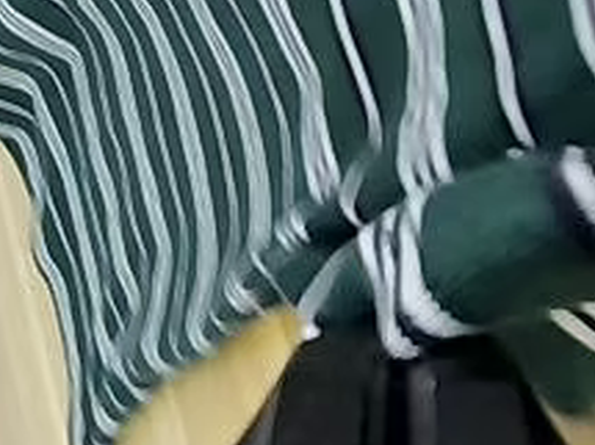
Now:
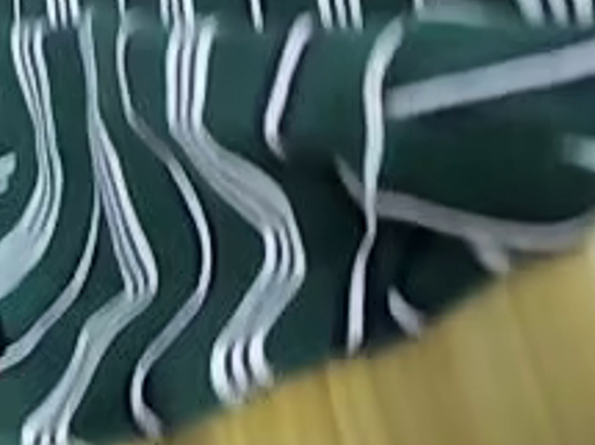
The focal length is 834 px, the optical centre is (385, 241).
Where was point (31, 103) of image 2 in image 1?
out of view
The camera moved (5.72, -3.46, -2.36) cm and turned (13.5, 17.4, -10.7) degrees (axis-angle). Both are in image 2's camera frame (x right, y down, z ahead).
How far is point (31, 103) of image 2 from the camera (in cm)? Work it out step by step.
Match in image 1: out of view, so can't triangulate
Depth by eye: about 17.5 cm
